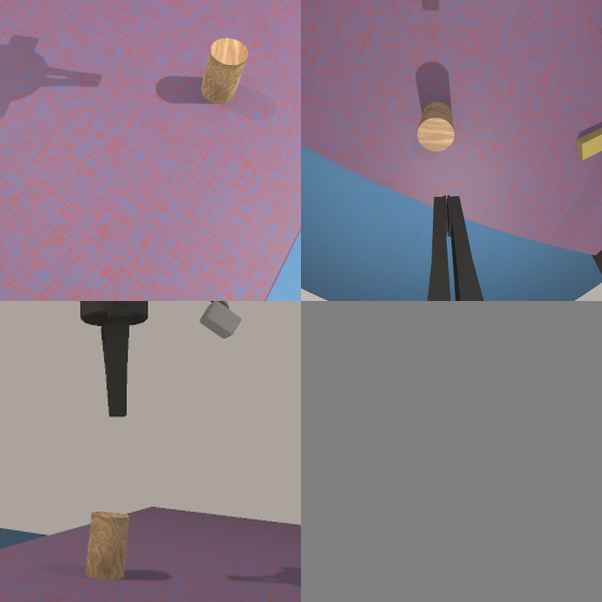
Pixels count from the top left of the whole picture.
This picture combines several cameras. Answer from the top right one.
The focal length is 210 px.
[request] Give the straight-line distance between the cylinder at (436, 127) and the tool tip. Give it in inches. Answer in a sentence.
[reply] The gap between the jaw tips and the cylinder at (436, 127) is about 4.5 in.
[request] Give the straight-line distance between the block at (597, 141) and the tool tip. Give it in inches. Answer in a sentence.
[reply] The gap between the jaw tips and the block at (597, 141) is about 12.7 in.
